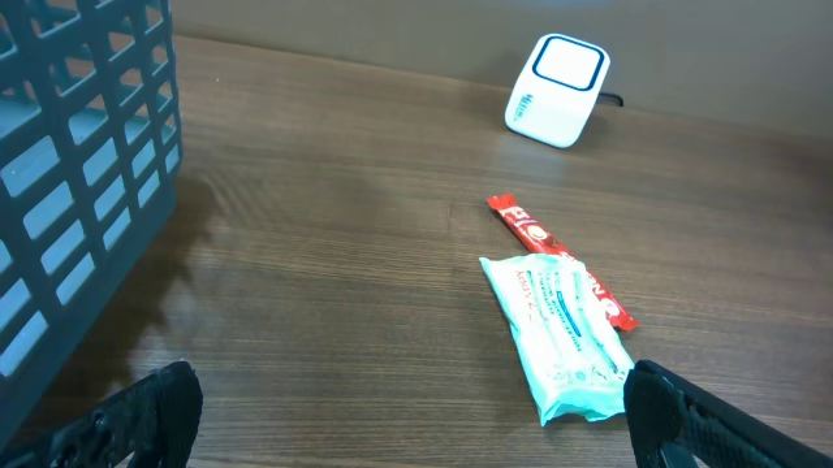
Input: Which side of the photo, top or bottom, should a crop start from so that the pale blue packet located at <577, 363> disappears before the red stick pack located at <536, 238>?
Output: bottom
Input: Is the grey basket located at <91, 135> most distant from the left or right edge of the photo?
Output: right
